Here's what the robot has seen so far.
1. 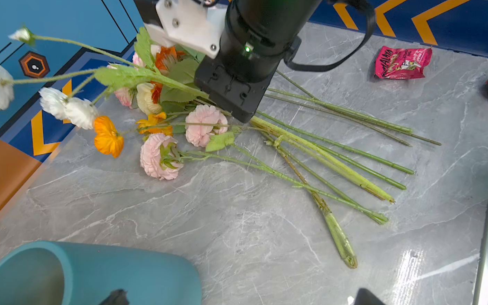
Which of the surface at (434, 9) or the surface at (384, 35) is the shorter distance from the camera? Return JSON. {"answer": "surface at (434, 9)"}
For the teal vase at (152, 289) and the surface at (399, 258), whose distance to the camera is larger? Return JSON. {"answer": "surface at (399, 258)"}
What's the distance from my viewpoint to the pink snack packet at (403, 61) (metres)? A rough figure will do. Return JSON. {"answer_m": 0.43}
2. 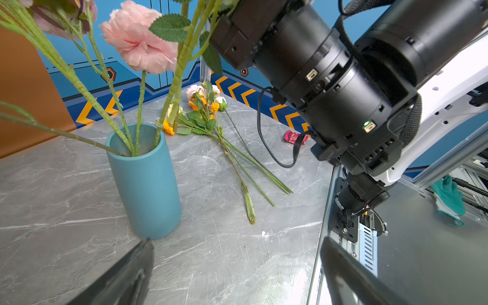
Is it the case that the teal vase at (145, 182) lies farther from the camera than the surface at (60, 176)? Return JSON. {"answer": false}
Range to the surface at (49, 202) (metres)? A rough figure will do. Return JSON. {"answer_m": 0.36}
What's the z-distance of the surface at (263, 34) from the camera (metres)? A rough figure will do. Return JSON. {"answer_m": 0.11}
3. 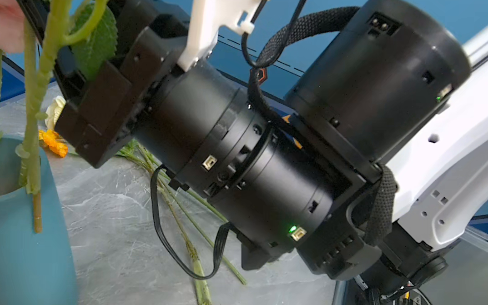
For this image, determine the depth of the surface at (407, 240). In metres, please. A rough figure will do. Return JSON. {"answer_m": 0.45}
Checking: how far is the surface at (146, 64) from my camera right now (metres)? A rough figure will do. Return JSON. {"answer_m": 0.12}
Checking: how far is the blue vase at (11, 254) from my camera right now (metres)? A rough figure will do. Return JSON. {"answer_m": 0.21}
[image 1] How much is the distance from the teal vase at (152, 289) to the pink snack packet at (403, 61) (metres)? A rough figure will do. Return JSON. {"answer_m": 0.51}
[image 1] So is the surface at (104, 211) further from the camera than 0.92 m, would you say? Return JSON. {"answer": false}
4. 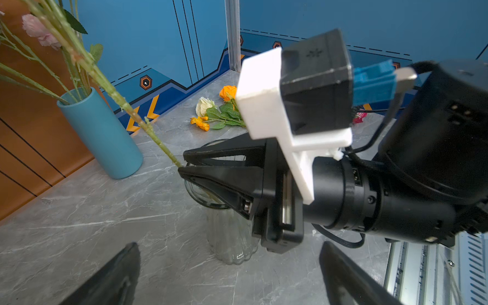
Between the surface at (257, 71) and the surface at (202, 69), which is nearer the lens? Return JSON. {"answer": "surface at (257, 71)"}
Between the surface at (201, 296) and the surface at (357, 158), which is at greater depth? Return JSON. {"answer": "surface at (201, 296)"}
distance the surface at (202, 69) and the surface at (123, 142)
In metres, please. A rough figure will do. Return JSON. {"answer_m": 0.49}
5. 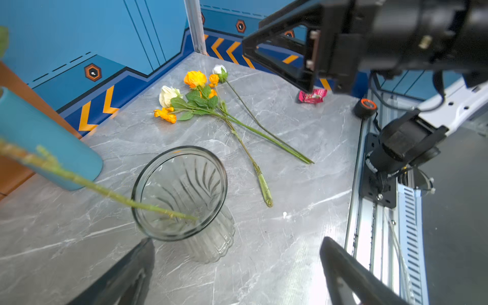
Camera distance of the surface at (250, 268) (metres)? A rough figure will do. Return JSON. {"answer_m": 0.32}
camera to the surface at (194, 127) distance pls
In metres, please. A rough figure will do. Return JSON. {"answer_m": 0.52}
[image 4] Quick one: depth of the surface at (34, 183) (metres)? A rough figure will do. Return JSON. {"answer_m": 0.45}
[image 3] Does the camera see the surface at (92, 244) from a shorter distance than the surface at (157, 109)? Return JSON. {"answer": false}
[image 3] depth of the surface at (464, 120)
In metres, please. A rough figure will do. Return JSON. {"answer_m": 0.22}
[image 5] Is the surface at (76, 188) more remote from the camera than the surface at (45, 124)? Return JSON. {"answer": true}
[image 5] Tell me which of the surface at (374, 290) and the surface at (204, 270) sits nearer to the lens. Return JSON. {"answer": "surface at (374, 290)"}
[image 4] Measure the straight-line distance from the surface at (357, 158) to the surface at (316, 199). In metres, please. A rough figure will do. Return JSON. {"answer_m": 0.05}
